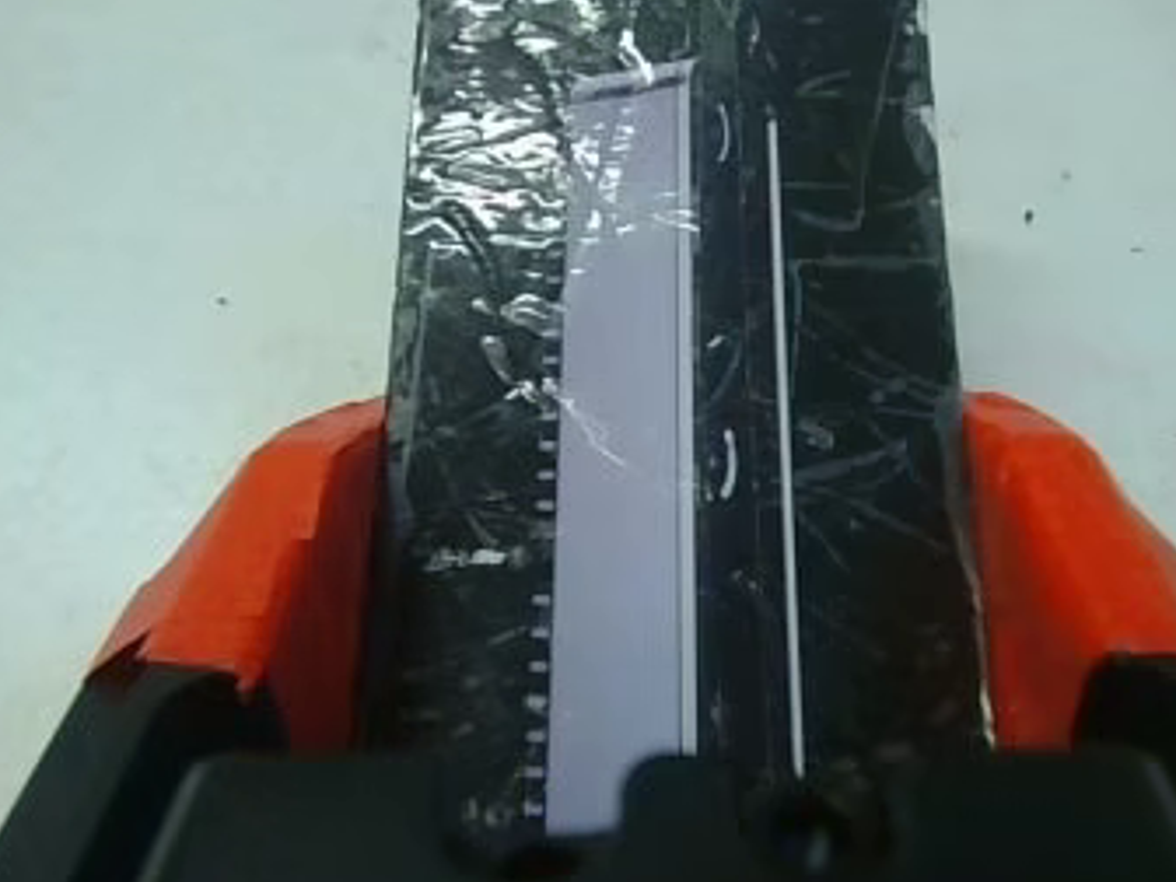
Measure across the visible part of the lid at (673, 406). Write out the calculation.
Real size ≈ 6.2 cm
Edges: (389, 416), (959, 396)
Size in the image = √((959 - 389)² + (416 - 396)²) = 570 px
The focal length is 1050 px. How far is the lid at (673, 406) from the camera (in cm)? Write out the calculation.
Depth = focal length × real size / size in the image = 1050 × 6.2 / 570 = 11.4 cm
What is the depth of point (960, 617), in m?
0.105
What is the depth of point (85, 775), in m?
0.072
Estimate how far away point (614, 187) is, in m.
0.124
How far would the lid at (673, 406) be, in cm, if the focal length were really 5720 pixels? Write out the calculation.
Depth = focal length × real size / size in the image = 5720 × 6.2 / 570 = 62.2 cm
